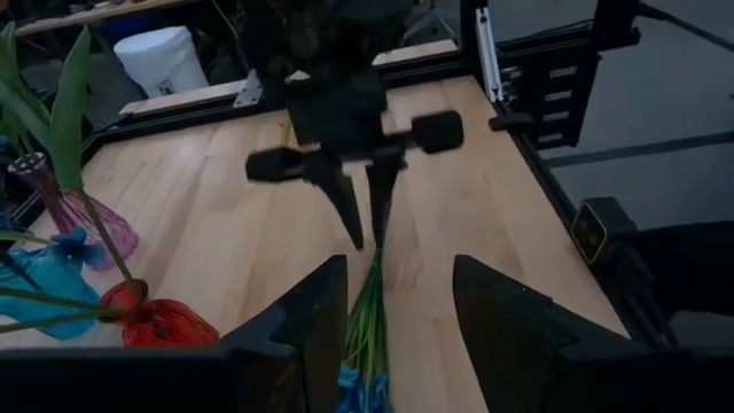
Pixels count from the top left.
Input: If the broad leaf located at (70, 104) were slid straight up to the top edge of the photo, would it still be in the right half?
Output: no
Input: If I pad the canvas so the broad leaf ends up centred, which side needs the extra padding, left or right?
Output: left
